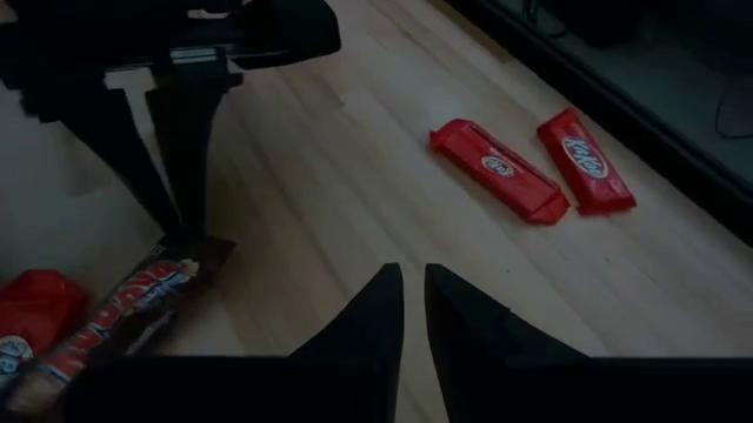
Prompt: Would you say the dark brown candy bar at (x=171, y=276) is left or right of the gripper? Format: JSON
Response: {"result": "left"}

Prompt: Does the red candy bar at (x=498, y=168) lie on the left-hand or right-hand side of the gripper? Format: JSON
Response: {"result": "right"}

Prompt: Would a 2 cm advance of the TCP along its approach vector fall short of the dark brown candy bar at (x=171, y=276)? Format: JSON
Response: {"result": true}

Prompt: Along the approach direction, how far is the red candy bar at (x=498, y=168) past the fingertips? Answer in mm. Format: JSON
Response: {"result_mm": 127}

